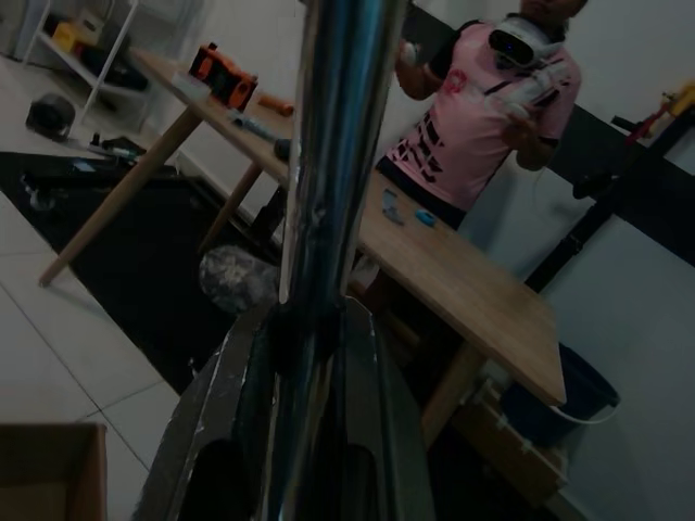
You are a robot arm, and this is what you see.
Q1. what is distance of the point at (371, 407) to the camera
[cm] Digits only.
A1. 7.0

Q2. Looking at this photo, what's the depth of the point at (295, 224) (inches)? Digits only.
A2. 3.2

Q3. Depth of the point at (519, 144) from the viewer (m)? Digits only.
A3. 1.172

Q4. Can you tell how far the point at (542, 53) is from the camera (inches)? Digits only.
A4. 43.8

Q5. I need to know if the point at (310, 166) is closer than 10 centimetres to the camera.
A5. Yes

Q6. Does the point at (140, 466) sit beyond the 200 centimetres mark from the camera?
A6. No

